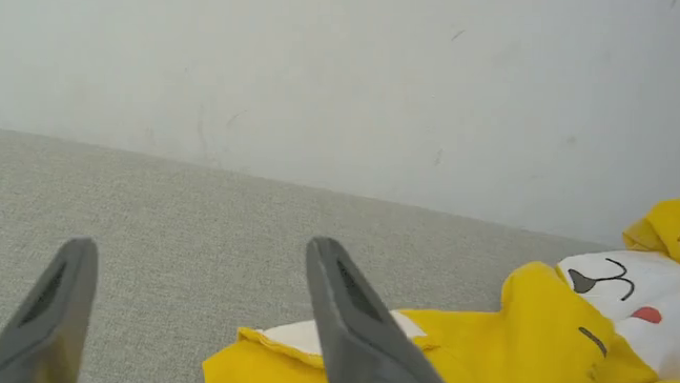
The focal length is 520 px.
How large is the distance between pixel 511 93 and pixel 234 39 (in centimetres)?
29.4

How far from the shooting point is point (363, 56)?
22.13 inches

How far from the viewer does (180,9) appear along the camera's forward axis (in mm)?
520

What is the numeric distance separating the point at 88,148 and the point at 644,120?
0.565 m

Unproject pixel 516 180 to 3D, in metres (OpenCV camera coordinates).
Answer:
(0.194, -0.013, 0.649)

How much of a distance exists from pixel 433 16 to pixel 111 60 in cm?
34.1

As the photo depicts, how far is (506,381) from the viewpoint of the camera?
0.252 meters

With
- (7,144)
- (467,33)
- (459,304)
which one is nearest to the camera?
(459,304)

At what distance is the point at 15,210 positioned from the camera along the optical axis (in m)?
0.308

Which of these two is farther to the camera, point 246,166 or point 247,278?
point 246,166

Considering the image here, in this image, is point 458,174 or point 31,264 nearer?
point 31,264

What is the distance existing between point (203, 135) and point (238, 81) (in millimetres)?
78

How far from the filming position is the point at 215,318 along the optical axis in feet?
0.881

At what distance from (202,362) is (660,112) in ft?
1.856

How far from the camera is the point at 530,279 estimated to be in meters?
0.310

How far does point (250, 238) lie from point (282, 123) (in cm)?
26.9

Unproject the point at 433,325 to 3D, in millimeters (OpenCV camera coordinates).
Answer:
(44, 66, 276)

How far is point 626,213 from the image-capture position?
68.0 cm

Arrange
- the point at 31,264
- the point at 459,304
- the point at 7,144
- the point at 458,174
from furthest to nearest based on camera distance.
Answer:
the point at 458,174 > the point at 7,144 > the point at 459,304 > the point at 31,264

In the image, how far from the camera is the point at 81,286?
0.280 feet

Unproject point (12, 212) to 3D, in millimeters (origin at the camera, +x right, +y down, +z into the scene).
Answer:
(-212, 14, 307)

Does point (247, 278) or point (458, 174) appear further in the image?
point (458, 174)

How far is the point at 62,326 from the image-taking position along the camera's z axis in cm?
7.4
